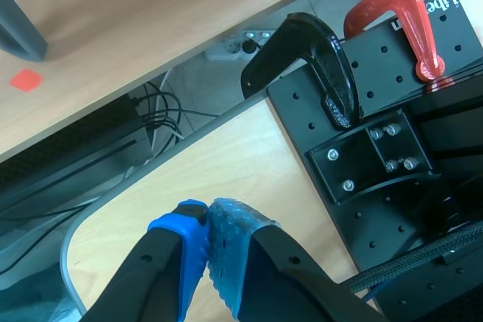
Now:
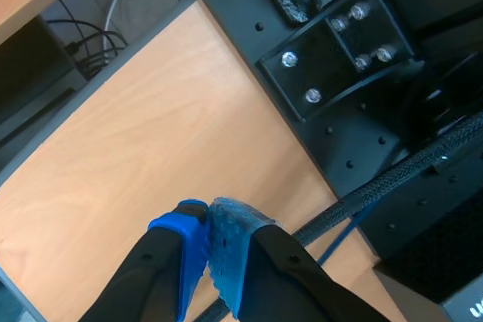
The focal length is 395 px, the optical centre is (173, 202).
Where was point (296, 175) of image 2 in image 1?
[326, 246]
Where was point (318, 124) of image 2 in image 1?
[350, 208]
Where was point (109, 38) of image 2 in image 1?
[164, 97]
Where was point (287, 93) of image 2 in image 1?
[327, 180]
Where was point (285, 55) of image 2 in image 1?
[330, 151]
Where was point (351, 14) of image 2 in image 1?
[385, 129]
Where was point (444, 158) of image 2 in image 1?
[452, 252]
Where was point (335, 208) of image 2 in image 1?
[357, 279]
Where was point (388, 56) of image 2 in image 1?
[411, 166]
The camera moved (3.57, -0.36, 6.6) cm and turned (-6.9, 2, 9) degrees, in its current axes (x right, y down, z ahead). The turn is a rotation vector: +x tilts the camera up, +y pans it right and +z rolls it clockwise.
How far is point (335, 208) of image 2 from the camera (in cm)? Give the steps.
Match in image 1: (357, 279)
Lens distortion: small
Corrected for the turn = (357, 279) rotated by (6.9, -2, -9) degrees = (344, 202)
Disparity in x = 344 − 335 = 9 px, too small to triangulate
Depth by eye ≈ 27.3 cm
